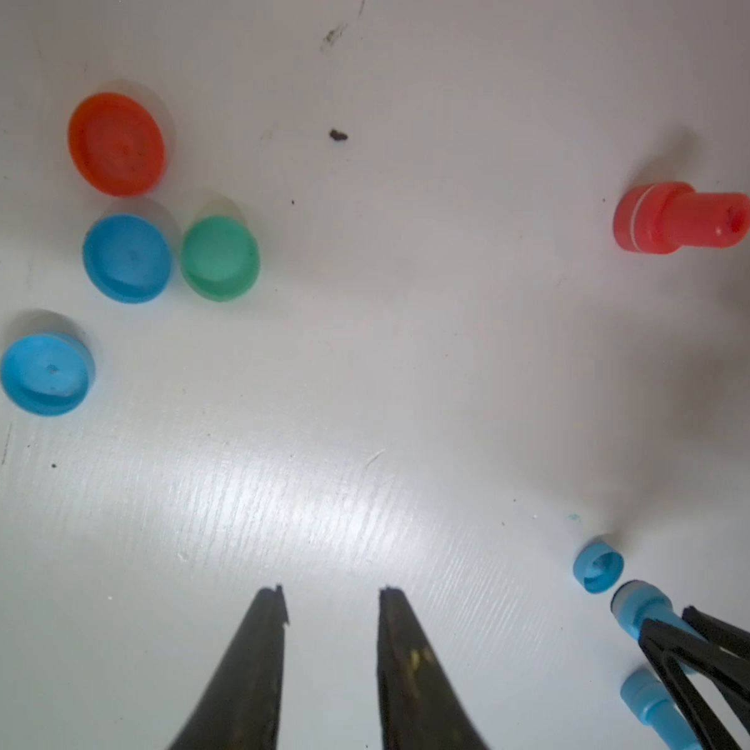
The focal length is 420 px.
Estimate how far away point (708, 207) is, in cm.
14.9
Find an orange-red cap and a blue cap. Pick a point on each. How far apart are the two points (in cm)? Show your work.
Orange-red cap: at (114, 136), depth ≈ 12.8 cm
Blue cap: at (47, 368), depth ≈ 14.1 cm
Offset in the image plane ≈ 7.2 cm
Depth offset = 14.1 - 12.8 = 1.3 cm
Distance = √(offset in the image plane² + depth offset²) = √(7.2² + 1.3²) = 7.3 cm
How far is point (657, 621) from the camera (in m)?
0.205
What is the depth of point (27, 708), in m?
0.176
